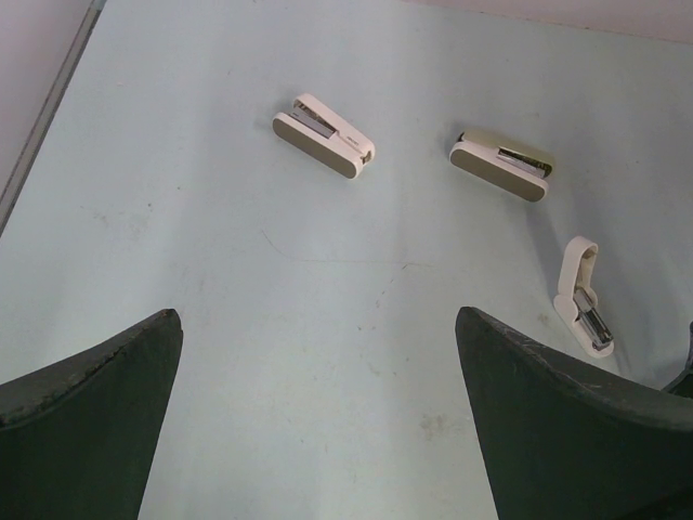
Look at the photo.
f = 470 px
width (the small white stub stapler located at [311, 127]) ... 5 centimetres
the small white stub stapler located at [311, 127] depth (from camera) ... 47 centimetres
